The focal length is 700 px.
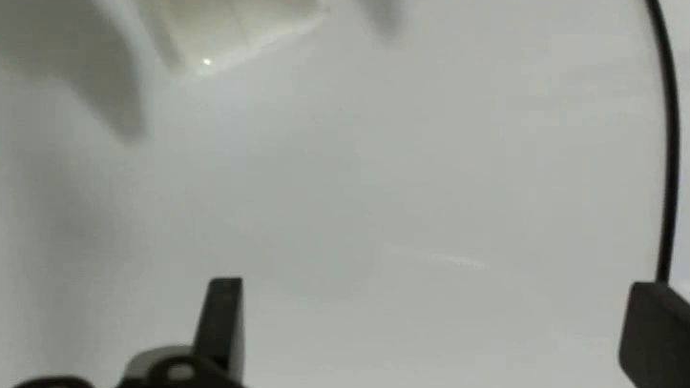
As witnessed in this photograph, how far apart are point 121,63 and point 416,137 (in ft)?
0.324

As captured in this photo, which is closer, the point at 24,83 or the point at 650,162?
the point at 24,83

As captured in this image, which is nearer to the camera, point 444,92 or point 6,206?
point 6,206

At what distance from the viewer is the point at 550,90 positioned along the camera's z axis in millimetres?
263

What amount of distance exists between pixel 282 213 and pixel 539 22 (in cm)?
11.8

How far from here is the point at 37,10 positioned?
186mm

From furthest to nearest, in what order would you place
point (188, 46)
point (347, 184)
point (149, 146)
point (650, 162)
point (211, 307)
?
point (650, 162), point (347, 184), point (149, 146), point (188, 46), point (211, 307)

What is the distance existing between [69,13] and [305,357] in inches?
4.93

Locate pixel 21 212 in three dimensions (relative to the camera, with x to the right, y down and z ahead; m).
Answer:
(-0.088, 0.005, 0.186)

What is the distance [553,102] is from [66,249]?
0.580ft

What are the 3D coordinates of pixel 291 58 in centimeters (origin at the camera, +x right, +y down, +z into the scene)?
(-1.7, -4.2, 21.9)

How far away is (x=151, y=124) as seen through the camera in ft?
0.658

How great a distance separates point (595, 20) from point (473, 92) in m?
0.060

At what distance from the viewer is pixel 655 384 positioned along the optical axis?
149 millimetres

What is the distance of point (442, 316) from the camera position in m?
0.247

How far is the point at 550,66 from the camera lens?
26.2cm

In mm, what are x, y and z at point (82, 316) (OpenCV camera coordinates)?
(-75, 35, 194)

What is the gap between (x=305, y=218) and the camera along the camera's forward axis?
22.3cm

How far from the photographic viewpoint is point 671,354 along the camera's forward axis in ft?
0.466

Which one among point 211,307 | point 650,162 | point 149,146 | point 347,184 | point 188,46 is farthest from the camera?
point 650,162

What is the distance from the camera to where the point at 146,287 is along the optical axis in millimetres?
202

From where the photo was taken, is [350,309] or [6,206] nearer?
[6,206]

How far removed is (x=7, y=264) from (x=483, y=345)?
163mm
